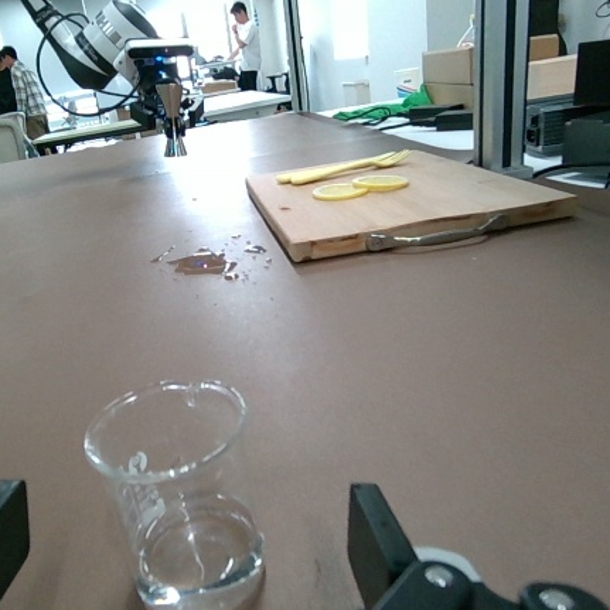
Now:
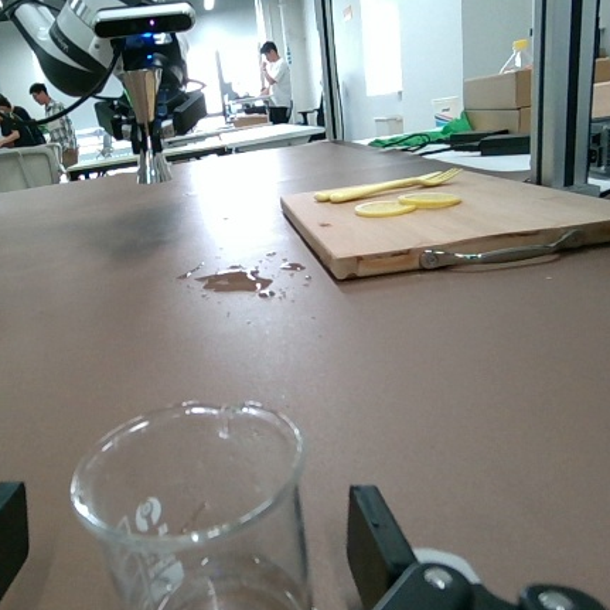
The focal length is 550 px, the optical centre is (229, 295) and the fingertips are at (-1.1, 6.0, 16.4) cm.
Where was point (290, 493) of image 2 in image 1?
[237, 442]
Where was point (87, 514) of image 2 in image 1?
[97, 460]
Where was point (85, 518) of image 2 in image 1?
[96, 463]
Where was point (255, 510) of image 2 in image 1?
[213, 452]
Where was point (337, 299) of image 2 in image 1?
[293, 280]
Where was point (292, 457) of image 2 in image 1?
[238, 418]
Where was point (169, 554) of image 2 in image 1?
[153, 487]
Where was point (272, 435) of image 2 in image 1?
[225, 403]
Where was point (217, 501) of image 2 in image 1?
[187, 453]
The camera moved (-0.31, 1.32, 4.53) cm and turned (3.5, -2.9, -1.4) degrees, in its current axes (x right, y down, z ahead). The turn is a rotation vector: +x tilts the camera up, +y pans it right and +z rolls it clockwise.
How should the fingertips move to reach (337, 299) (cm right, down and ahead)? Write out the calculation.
Same point in image 1: (293, 280)
Lens distortion: small
Corrected for the turn = (293, 280) rotated by (-3.5, 2.9, 1.4) degrees = (321, 316)
Shift in y = 316 - 299 = 17 px
Pixels from centre = 316 - 295 = 21 px
Depth = (focal length × move down - pixels from centre × move ahead) / shift = (550 × 1.32 - 21 × 4.53) / 17 = (726 - 95.13) / 17 = 630.87 / 17 = 37.1 cm
Right of the camera = (x - centre x) × depth / focal length = (337 - 229) × 37.1 / 550 = 7.3 cm
Down from the camera = (y - centre y) × depth / focal length = (299 - 295) × 37.1 / 550 = 0.3 cm
From the fingertips = (right, down, depth) - fingertips = (7.3, 0.3, 37.1) - (-1.1, 6.0, 16.4) = (8.4, -5.7, 20.7) cm
Would the fingertips close on that exact spot? no
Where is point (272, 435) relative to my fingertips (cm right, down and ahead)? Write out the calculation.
Same point in image 1: (225, 403)
Lens distortion: small, but the parallax is too slight for a reliable depth
Estimated depth ≈ 18.3 cm
Right of the camera = (x - centre x) × depth / focal length = (272 - 229) × 18.3 / 550 = 1.4 cm
Down from the camera = (y - centre y) × depth / focal length = (435 - 295) × 18.3 / 550 = 4.7 cm
From the fingertips = (right, down, depth) - fingertips = (1.4, 4.7, 18.3) - (-1.1, 6.0, 16.4) = (2.5, -1.3, 1.9) cm
Would the fingertips close on that exact spot? no
